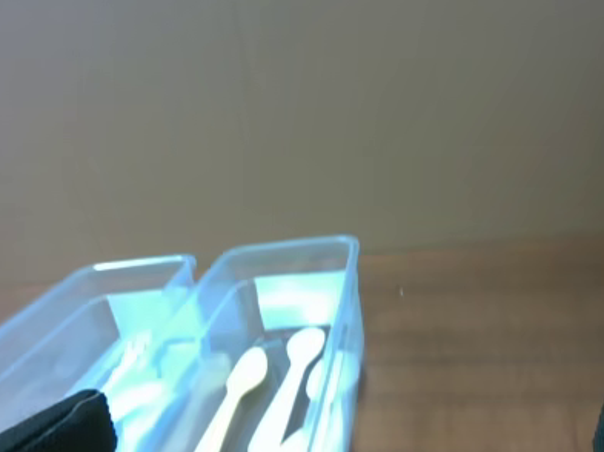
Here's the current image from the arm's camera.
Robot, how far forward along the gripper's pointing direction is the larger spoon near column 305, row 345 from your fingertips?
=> 12.1 in.
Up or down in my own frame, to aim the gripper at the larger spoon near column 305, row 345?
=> Down.
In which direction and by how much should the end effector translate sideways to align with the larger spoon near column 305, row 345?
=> 1.9 in left.
